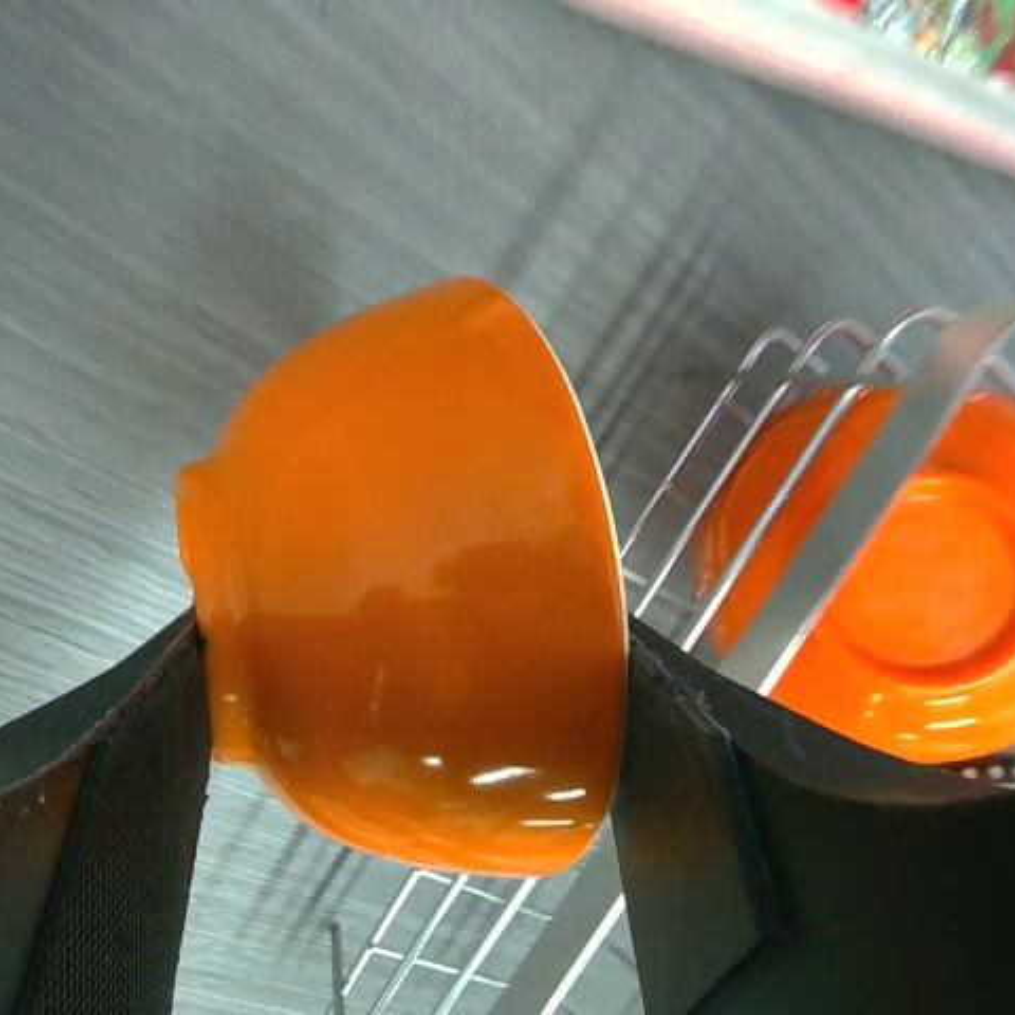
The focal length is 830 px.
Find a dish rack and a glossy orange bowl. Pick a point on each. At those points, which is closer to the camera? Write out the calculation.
Dish rack: at (937, 354), depth ≈ 17.8 cm
Glossy orange bowl: at (398, 544), depth ≈ 11.9 cm
Depths: 11.9 < 17.8
Closer to the camera: glossy orange bowl
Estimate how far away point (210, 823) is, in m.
0.27
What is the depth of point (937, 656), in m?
0.19
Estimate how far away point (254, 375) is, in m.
0.23
